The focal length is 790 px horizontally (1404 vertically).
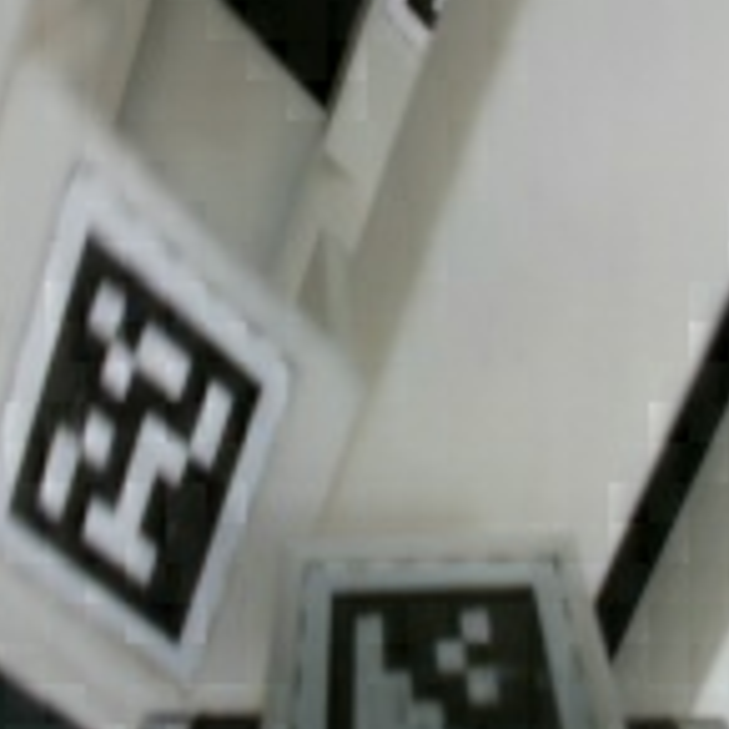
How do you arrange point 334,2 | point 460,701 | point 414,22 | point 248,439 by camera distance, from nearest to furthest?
point 460,701 → point 248,439 → point 414,22 → point 334,2

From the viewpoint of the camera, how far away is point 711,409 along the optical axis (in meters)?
0.196

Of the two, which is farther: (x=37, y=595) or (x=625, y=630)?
(x=625, y=630)

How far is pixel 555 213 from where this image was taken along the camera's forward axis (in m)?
0.084

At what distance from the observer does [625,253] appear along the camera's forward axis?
85mm

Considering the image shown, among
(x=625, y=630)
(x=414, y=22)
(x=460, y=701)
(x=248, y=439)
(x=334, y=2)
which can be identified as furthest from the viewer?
(x=625, y=630)

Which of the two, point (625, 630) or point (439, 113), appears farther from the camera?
point (625, 630)

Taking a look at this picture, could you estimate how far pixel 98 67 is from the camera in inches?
4.18

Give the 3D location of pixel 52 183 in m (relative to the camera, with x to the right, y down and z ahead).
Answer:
(-0.031, -0.010, 0.081)

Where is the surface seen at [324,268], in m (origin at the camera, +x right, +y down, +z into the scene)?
(-0.006, -0.008, 0.111)

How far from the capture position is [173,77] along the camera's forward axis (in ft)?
0.572

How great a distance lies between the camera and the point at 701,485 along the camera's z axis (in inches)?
7.71

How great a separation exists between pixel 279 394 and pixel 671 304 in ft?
0.142

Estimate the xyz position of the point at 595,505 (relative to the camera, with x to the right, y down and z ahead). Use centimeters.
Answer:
(2.6, 0.9, 9.1)

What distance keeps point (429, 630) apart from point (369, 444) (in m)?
0.018

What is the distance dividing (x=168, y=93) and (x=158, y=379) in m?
0.098

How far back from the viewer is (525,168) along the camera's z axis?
0.271 ft

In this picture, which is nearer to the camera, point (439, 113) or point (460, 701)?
point (460, 701)

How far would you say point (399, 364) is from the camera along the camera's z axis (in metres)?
0.086

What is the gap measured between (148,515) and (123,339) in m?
0.012

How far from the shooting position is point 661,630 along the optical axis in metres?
0.194

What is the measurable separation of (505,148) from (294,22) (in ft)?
0.344

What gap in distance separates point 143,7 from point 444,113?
9.4 cm
